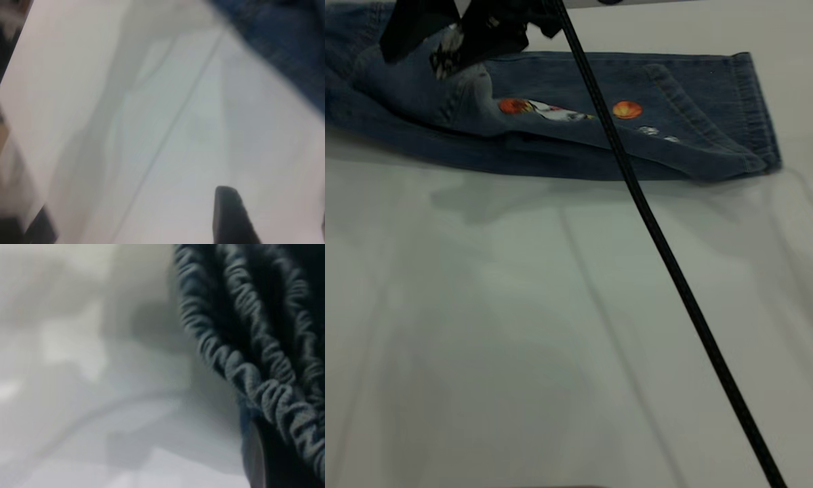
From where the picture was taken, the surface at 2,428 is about 12 cm away.
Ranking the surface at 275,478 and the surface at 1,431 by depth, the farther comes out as the surface at 1,431.
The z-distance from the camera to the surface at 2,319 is 13 cm.
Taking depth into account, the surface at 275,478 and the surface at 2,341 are 11 cm apart.
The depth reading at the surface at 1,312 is 12 cm.
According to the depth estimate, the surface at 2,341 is 13 cm from the camera.
